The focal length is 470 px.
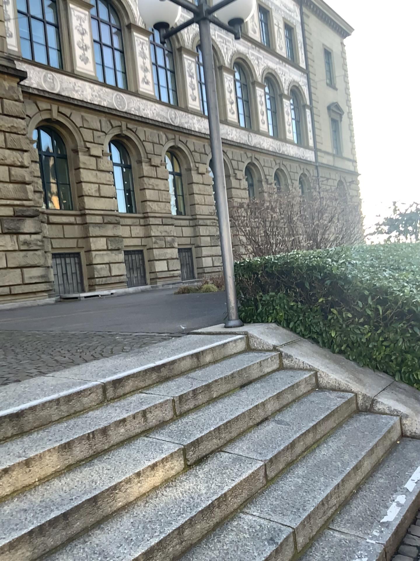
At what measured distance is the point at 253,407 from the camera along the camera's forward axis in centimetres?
322

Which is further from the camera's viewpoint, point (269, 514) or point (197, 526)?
point (269, 514)

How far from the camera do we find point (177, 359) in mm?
3652

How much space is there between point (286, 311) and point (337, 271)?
661 mm

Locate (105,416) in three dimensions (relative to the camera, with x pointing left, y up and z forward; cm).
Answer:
(60, -82, 271)

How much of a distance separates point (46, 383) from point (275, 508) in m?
1.61

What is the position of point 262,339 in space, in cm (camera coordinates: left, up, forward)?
(-50, -61, 441)

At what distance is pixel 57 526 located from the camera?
2012mm

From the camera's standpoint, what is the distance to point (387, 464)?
10.0 ft

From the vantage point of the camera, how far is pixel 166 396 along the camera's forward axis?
3.10 meters

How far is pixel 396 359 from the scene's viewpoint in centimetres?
411

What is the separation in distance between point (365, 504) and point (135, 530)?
4.36ft

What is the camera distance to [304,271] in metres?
4.72

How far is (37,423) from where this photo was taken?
2.60m

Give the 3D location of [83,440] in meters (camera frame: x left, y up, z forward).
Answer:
(0.68, -0.89, 2.52)

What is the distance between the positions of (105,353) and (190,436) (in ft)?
5.09

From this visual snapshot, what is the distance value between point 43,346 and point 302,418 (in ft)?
8.26

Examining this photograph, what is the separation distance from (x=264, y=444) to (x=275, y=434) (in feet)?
0.56

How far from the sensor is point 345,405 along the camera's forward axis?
3.57 metres
